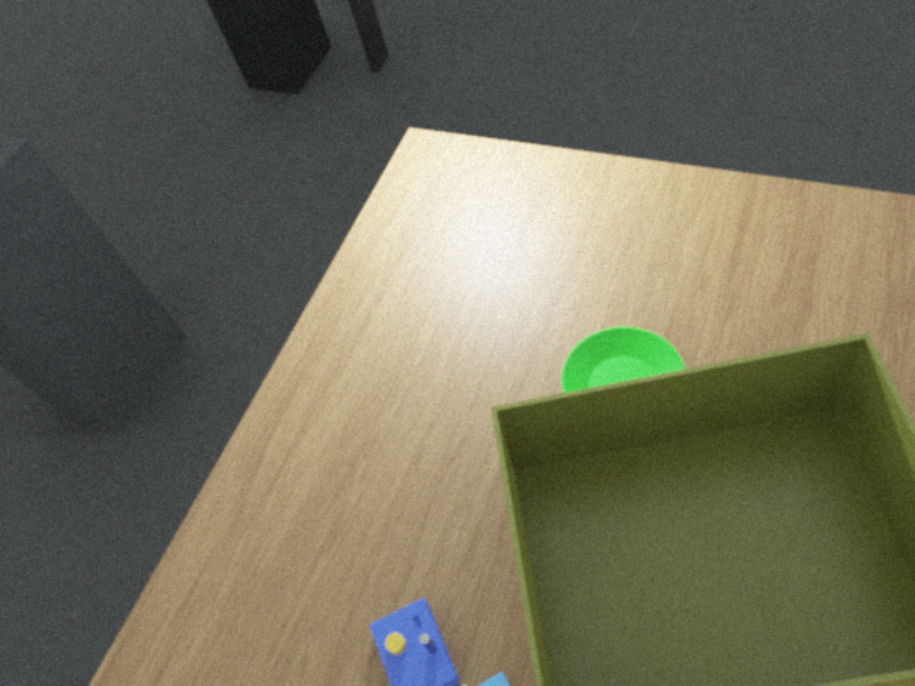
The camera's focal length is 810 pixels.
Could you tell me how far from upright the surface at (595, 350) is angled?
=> 58 deg
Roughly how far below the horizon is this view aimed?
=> 54 deg
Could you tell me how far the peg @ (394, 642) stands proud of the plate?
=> 0.5 in
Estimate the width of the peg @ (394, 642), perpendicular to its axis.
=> 0.8 in
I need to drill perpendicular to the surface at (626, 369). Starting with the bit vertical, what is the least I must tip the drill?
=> 0 deg
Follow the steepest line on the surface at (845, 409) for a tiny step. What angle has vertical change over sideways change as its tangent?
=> 90 deg
